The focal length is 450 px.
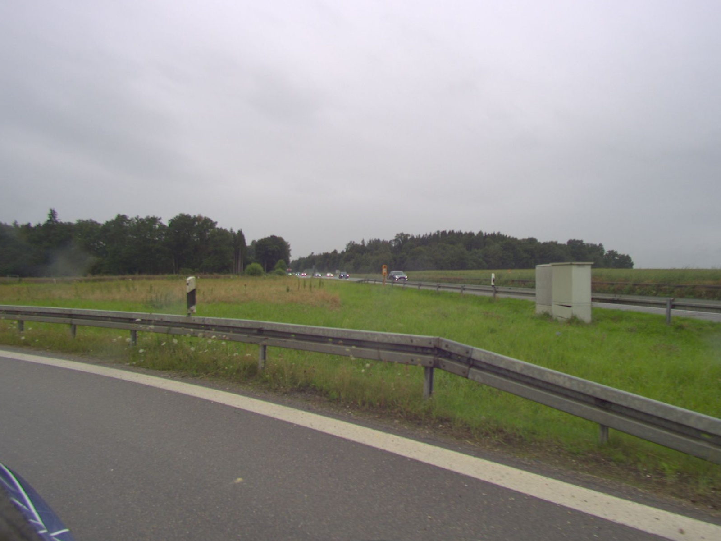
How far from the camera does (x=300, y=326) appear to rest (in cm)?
999

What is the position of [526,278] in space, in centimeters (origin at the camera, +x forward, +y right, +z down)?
(4299, 1611, 73)

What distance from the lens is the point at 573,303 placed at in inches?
485

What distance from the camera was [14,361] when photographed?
24.7 feet

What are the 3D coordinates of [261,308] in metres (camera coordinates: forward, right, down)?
(15.49, -3.36, 1.26)

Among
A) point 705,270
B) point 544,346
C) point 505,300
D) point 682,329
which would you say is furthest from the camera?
point 705,270

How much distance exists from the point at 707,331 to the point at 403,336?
736 cm

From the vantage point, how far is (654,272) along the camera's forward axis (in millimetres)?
28850

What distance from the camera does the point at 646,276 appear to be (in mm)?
28638

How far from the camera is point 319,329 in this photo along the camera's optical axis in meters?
9.59

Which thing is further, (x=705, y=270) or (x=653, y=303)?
(x=705, y=270)

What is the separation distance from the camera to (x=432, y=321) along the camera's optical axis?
11949 millimetres

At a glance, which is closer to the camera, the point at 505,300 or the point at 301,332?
the point at 301,332

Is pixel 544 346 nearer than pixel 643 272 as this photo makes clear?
Yes

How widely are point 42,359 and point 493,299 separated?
17719mm

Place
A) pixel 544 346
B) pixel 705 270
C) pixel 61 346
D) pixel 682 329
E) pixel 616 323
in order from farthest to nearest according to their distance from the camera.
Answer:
pixel 705 270
pixel 616 323
pixel 682 329
pixel 61 346
pixel 544 346

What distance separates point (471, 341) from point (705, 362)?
374 cm

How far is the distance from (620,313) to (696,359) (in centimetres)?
679

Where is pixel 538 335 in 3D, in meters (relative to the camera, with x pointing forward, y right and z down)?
(9.82, 3.95, 1.39)

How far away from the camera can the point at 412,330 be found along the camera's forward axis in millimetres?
9473

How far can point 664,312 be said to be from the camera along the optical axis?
40.7 ft

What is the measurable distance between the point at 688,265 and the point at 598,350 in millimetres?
24902

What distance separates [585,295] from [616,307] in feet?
8.81
